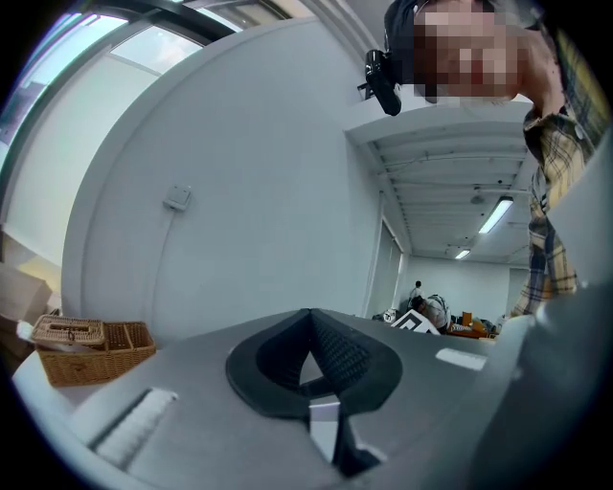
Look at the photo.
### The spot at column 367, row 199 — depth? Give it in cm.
The spot at column 367, row 199 sits about 154.3 cm away.

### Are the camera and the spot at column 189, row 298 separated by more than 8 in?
yes

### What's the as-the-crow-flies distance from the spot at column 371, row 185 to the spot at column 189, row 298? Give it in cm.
Looks like 195.7 cm.

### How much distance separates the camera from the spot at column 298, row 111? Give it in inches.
About 29.3 in.

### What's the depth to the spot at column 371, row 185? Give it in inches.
About 64.4 in.

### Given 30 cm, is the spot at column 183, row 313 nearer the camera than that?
no

